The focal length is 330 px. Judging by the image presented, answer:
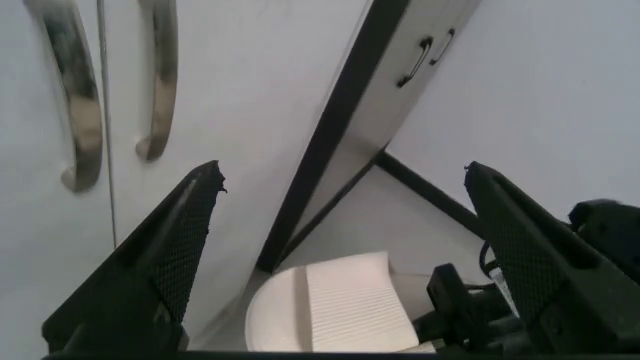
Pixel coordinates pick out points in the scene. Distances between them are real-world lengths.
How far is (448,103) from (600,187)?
50.3 centimetres

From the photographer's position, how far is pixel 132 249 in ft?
0.27

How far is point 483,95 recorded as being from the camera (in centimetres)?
95.4

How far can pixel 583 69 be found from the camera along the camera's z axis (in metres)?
0.82

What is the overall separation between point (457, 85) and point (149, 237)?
1.05 metres

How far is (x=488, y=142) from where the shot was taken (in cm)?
101.3

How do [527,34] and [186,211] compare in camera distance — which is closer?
[186,211]

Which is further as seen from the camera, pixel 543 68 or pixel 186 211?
pixel 543 68

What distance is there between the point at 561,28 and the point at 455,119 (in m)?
0.34

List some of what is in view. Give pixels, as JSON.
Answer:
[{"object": "handles", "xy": [74, 100]}]

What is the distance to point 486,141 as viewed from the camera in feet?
3.33

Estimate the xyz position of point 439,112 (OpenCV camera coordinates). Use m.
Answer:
(0.391, -0.235, 1.021)

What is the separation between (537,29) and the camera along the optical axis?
829 millimetres

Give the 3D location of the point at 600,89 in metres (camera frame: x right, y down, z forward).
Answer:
(0.743, -0.254, 0.826)

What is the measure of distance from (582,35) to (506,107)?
0.23 meters

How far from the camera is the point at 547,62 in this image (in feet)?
2.81

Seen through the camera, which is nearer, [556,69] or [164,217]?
[164,217]

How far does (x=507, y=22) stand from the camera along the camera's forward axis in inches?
33.28
